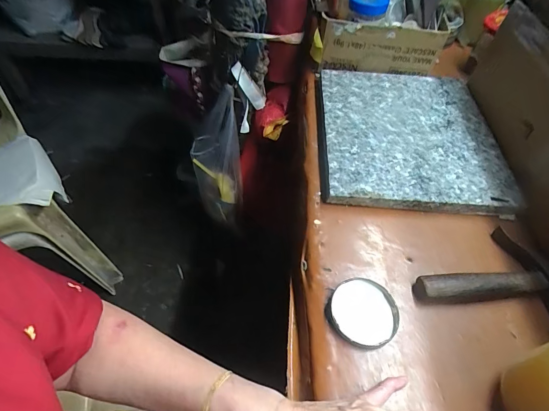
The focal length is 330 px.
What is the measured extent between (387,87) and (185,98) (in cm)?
47.2

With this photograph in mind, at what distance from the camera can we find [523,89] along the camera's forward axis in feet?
1.595

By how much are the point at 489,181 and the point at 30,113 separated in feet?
5.516

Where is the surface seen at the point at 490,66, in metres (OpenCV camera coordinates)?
(0.351, -0.226, 0.543)

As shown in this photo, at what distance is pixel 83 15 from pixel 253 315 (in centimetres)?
124.1

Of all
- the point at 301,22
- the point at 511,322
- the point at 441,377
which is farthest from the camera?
the point at 301,22

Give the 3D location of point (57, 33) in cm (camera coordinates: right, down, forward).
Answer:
(-80.7, -64.0, 124.6)

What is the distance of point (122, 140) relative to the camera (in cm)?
124.3

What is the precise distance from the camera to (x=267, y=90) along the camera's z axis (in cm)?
69.9

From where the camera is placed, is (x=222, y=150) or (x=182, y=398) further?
(x=222, y=150)

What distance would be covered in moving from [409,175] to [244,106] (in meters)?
0.381

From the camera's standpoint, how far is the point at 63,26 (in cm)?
124.4

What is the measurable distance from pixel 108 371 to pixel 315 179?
12.88 inches

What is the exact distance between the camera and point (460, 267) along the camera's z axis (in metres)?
0.402

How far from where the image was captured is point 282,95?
0.700 m

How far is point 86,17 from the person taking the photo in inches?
48.79

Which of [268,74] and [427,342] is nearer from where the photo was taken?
[427,342]

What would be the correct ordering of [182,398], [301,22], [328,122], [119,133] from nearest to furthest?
[182,398] → [328,122] → [301,22] → [119,133]

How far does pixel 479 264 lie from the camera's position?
407mm

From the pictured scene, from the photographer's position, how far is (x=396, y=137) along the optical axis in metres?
0.497

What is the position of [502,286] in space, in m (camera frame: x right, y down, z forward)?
(0.249, 0.088, 0.365)

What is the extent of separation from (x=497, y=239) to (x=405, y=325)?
0.599 ft

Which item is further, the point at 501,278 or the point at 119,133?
the point at 119,133
